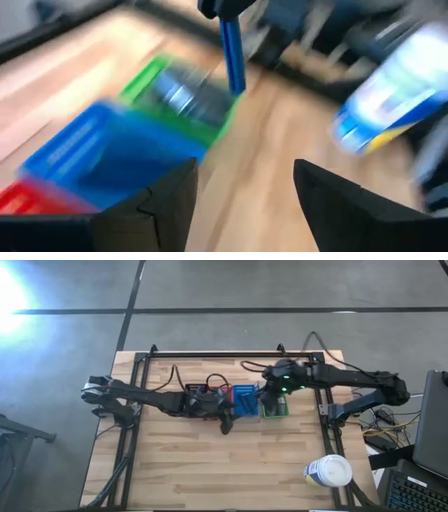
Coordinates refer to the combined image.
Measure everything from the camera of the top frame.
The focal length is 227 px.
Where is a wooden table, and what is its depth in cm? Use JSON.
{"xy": [272, 174], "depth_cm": 37.4}
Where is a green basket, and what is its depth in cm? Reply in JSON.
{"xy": [143, 80], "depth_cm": 35.2}
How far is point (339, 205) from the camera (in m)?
0.071
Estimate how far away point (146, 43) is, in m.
0.495
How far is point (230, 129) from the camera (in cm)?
41.0
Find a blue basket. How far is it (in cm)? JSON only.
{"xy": [91, 151], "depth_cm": 29.8}
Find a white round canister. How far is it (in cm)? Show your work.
Pixel: (395, 88)
Edges: (377, 68), (425, 117)
Size in the image = sqrt((425 - 377)^2 + (117 - 68)^2) = 69 px
Actual size: about 10.7 cm
Depth = focal length * actual size / size in the image = 227 * 10.7 / 69 = 35.2 cm
